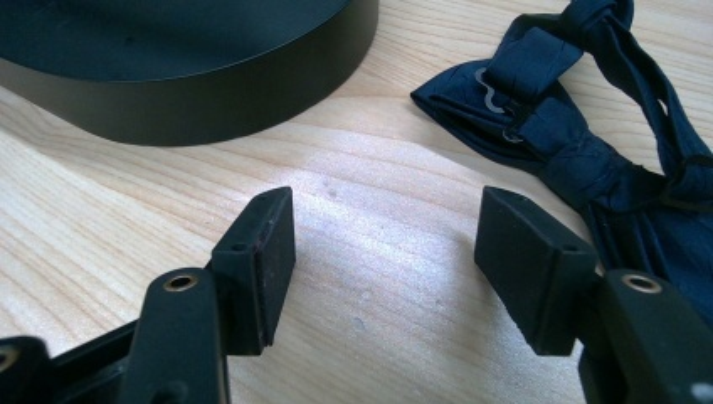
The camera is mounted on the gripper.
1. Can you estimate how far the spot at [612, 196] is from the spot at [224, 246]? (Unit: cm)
I get 10.0cm.
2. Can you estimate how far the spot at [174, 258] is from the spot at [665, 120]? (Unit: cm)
I get 13.8cm.
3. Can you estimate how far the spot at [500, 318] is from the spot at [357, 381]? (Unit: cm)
I get 4.2cm.
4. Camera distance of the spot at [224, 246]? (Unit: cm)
About 6.5cm.
